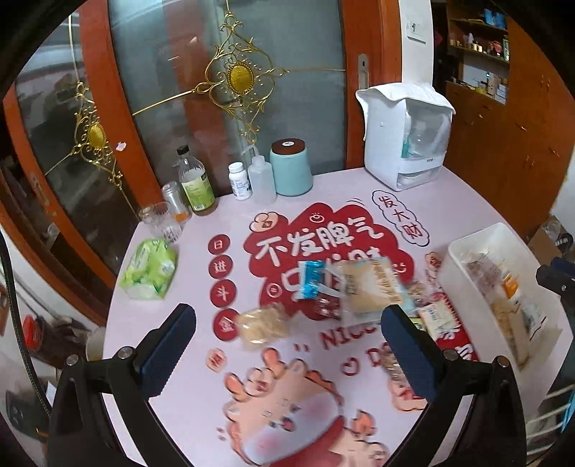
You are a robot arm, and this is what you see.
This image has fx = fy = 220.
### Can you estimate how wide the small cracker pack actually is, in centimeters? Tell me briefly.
My estimate is 5.9 cm.

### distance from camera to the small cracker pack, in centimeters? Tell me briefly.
Approximately 32.6 cm.

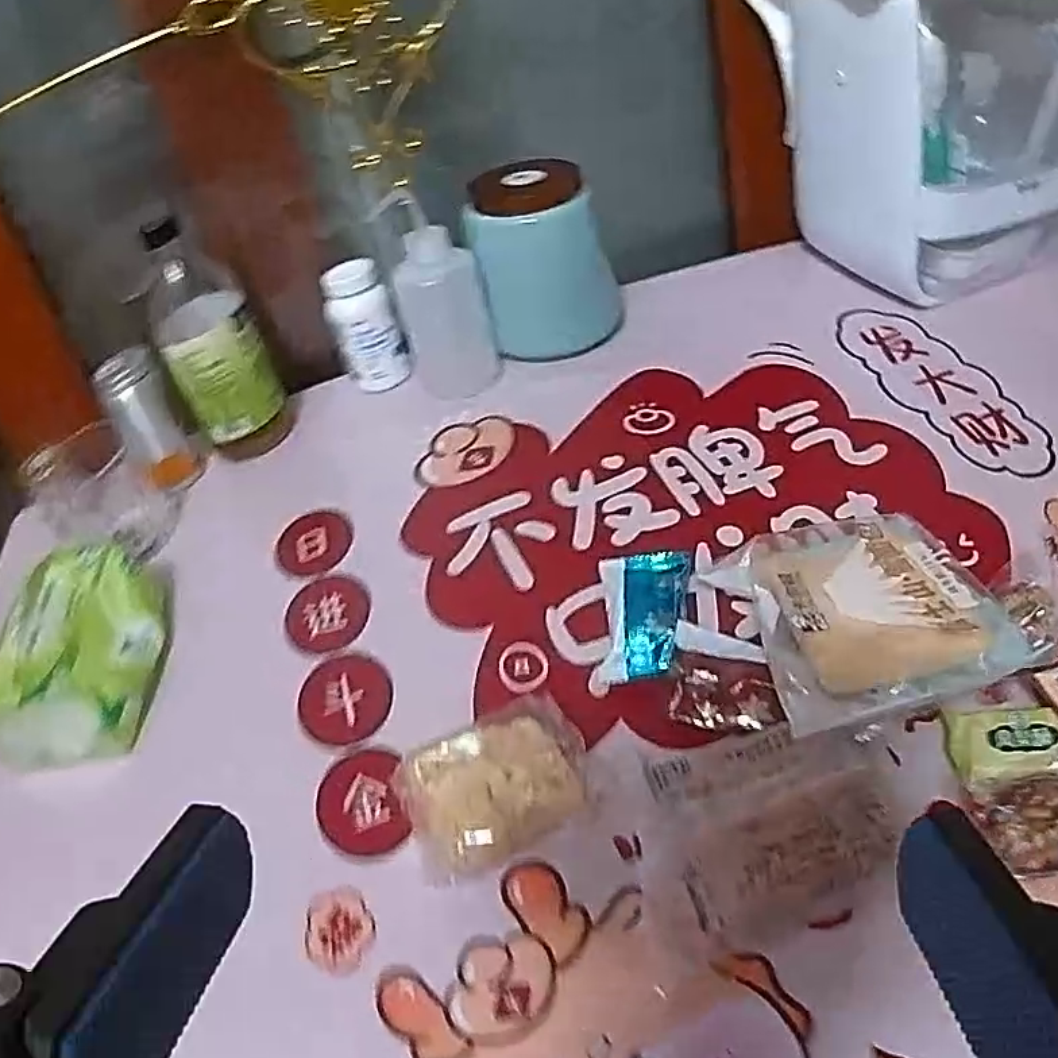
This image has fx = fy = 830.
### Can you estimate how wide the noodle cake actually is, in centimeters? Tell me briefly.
My estimate is 8.3 cm.

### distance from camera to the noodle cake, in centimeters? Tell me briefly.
Approximately 35.7 cm.

